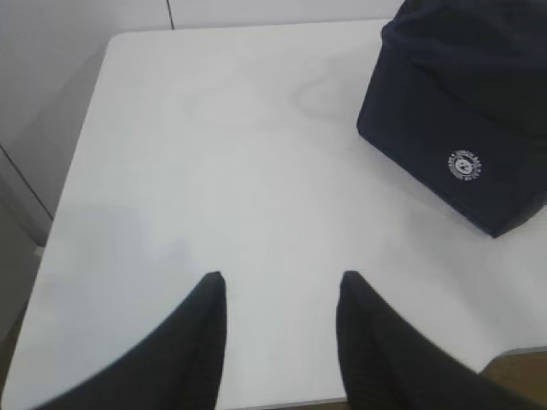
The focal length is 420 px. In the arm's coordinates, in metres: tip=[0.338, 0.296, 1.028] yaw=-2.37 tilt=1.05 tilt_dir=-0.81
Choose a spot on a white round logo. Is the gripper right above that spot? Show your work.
White round logo: at (464, 164)
Spot straight below the gripper: below the picture
Error right in the picture ~ 0.174 m
Error up in the picture ~ 0.212 m
Picture right, in the arm's axes = (cos(yaw), sin(yaw)) = (cos(-2.37), sin(-2.37)) = (-0.717, -0.697)
Picture up, in the arm's axes = (-sin(yaw), cos(yaw)) = (0.697, -0.717)
Move = error right * picture right + error up * picture up = 0.174 * (-0.717, -0.697) + 0.212 * (0.697, -0.717) = (0.023, -0.273) m
Goal = tip + move = (0.338, 0.296) + (0.023, -0.273) = (0.361, 0.023) m
Distance to move = sqrt(0.023**2 + (-0.273)**2) = 0.274 m
Lined up (within 0.02 m)? 0.274 >= 0.02, so no
